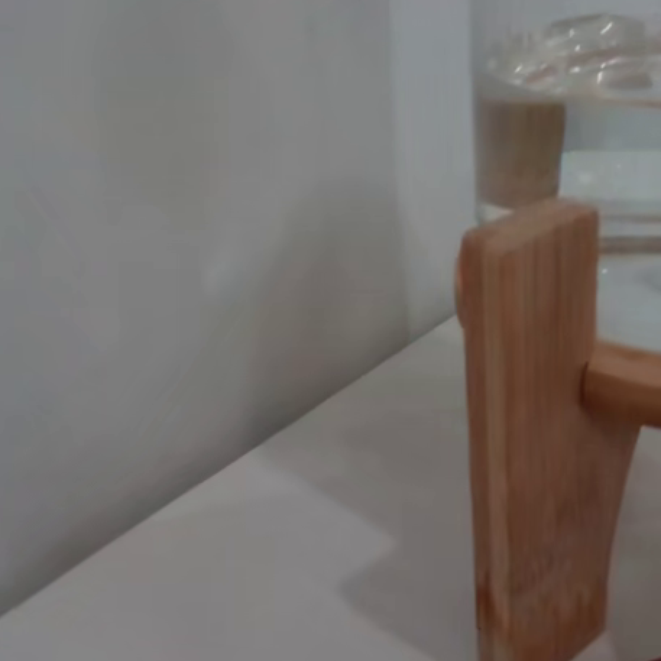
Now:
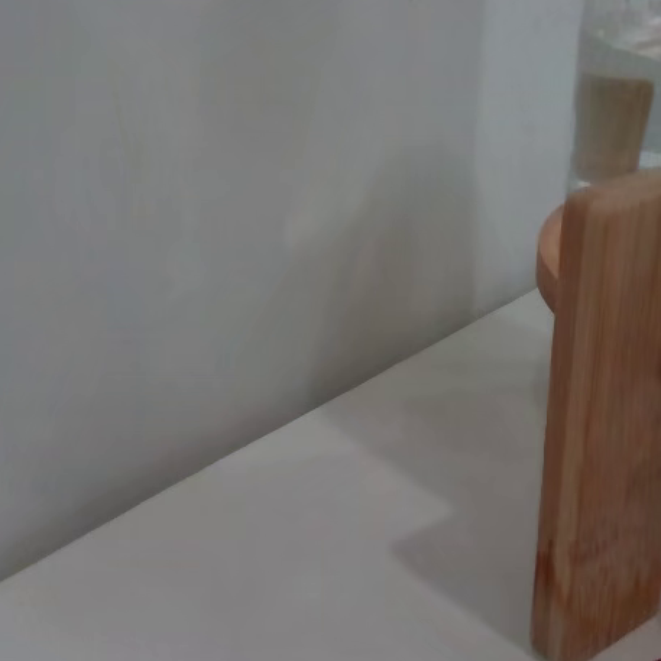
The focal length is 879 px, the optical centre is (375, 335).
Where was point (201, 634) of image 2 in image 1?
out of view
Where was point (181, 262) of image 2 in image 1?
[98, 317]
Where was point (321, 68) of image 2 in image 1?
[226, 108]
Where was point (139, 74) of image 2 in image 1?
[32, 133]
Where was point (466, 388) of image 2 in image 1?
[406, 412]
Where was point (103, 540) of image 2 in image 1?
[40, 610]
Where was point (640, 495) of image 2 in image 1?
[571, 520]
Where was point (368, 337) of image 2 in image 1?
[304, 369]
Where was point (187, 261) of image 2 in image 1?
[104, 315]
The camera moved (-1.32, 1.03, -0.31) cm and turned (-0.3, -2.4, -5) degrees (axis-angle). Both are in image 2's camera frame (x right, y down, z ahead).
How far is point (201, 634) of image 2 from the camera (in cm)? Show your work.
In image 1: out of view, so can't triangulate
Depth ≈ 27.0 cm
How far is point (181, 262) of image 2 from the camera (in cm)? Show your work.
In image 1: (98, 317)
Lens distortion: small
Without the rotation = (98, 317) rotated by (0.3, 2.4, 5) degrees = (141, 290)
Disparity in x = 141 - 181 = -40 px
Pixels from centre = 141 - 375 = -234 px
Depth = (focal length × move right - pixels from centre × move ahead) / disparity = (879 × (-1.32) - (-234) × (-0.31)) / (-40) = (-1160.28 - 72.54) / (-40) = -1232.82 / (-40) = 30.8 cm
